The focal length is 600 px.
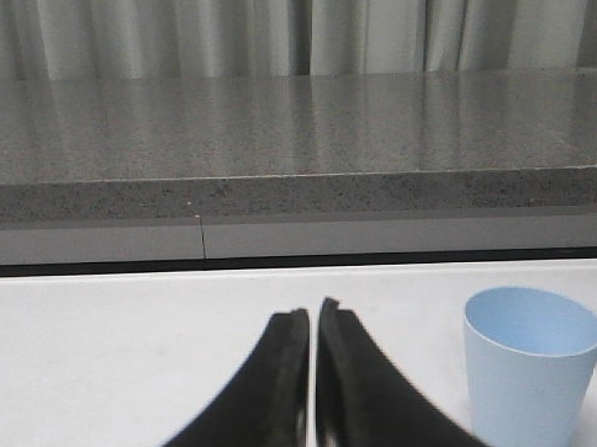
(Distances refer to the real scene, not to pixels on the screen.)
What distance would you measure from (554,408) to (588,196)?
0.297m

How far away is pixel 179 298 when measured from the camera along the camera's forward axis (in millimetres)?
545

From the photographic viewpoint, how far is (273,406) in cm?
8.0

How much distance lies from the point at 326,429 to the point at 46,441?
345mm

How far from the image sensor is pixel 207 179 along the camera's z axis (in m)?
0.560

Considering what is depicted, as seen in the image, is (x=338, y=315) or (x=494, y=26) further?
(x=494, y=26)

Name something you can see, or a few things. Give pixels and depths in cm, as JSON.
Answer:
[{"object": "cup", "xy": [531, 371], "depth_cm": 32.0}]

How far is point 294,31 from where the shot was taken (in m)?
1.132

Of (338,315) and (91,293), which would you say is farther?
(91,293)

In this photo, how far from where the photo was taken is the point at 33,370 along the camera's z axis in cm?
45.5

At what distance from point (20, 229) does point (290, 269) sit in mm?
259

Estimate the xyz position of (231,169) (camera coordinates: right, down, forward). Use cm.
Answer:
(-6.5, -5.2, 58.3)

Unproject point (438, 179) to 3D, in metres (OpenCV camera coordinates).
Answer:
(0.130, -0.041, 0.556)

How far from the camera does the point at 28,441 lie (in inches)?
15.20

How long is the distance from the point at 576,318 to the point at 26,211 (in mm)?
473

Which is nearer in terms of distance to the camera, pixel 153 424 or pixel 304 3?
pixel 153 424

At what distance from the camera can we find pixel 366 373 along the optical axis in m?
0.090

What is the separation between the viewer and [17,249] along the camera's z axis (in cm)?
59.3
